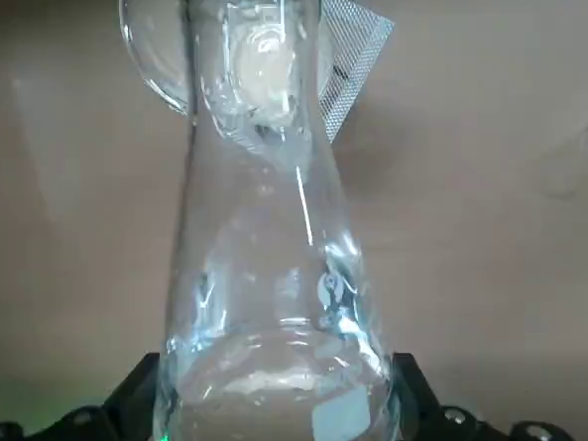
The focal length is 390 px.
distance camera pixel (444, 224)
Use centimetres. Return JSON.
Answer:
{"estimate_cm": 41.0}
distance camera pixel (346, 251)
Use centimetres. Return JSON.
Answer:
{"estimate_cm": 41.9}
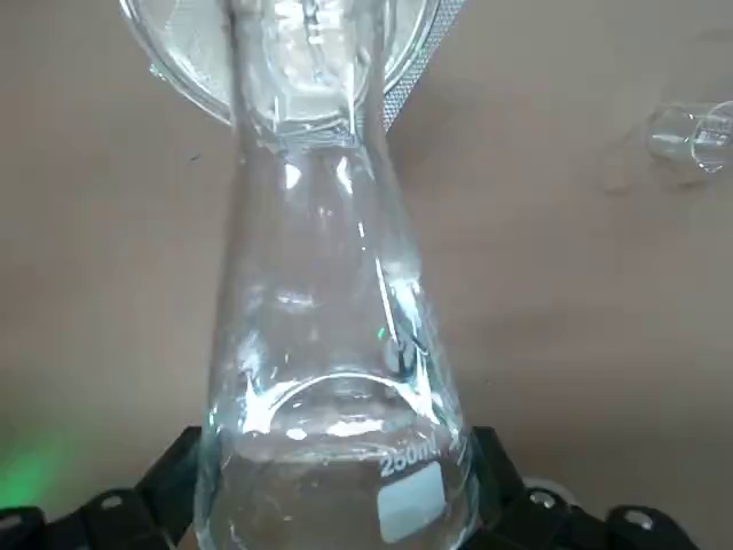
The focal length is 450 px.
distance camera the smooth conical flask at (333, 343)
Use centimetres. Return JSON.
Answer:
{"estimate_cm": 26.9}
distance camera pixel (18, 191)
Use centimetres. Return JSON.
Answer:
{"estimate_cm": 37.6}
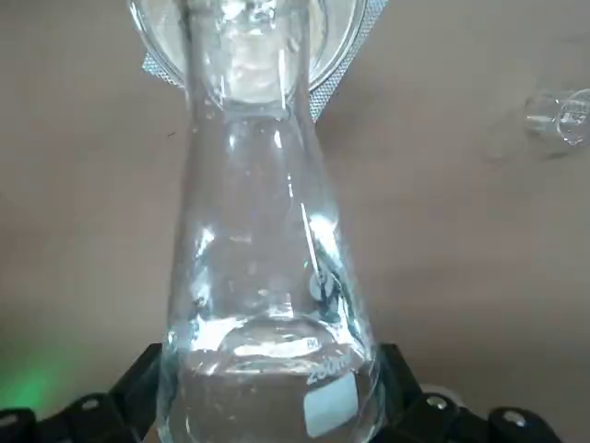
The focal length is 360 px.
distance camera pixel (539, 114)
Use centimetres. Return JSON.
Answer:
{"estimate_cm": 40.0}
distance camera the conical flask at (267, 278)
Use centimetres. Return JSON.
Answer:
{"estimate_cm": 25.1}
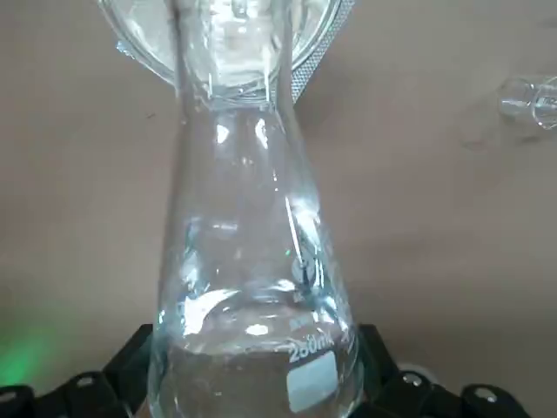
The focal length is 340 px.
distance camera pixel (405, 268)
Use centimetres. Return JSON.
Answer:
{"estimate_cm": 47.0}
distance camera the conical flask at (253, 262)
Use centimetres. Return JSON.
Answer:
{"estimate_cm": 25.8}
